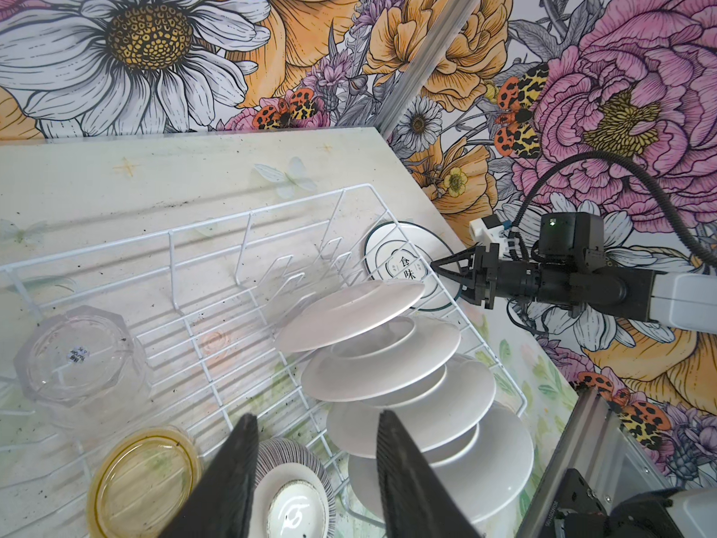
### Where along the depth axis is the spot at (4, 253), counting from the camera in centimeters? Return JSON.
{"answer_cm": 26.9}

### Where along the depth axis is the spot at (385, 507), counting from the camera in centimeters? Return JSON.
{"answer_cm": 8.7}

### Where along the depth axis is the spot at (417, 247), counting from the camera in centimeters? Return JSON.
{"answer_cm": 62.3}

### Where along the depth axis is the spot at (24, 196), counting from the camera in centimeters? Return JSON.
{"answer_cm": 30.1}

### Where along the depth axis is the spot at (443, 178), counting from the camera in centimeters? Return JSON.
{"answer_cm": 77.6}

### Where along the depth axis is the spot at (677, 71), counting from the camera in centimeters? Return JSON.
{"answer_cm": 49.7}

### What is the depth value of the spot at (399, 327) in centimeters? Return JSON.
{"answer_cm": 32.1}

